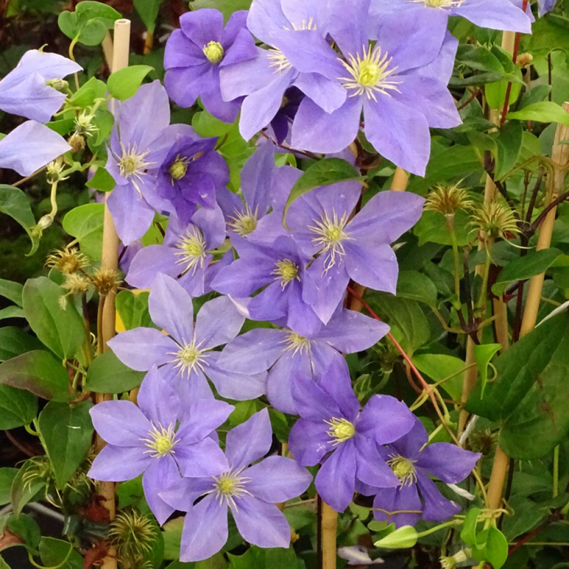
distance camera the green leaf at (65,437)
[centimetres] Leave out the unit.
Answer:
82.1
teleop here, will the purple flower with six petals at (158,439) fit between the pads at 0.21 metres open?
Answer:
Yes
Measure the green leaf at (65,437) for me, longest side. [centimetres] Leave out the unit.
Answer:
6.3
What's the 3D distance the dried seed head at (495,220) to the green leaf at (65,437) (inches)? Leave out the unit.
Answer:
14.0
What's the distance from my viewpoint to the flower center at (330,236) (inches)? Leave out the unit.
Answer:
29.2
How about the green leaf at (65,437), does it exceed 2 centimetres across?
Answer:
Yes
